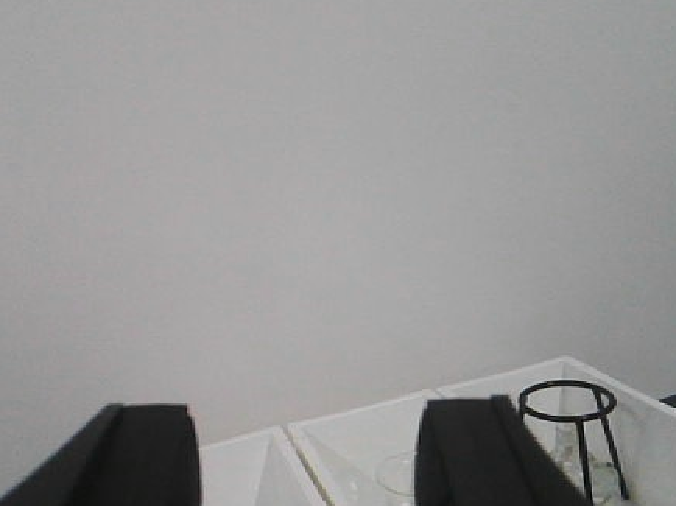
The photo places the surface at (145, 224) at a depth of 29 inches.
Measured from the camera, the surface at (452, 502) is 4 inches away.
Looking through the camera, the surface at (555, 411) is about 29 inches away.
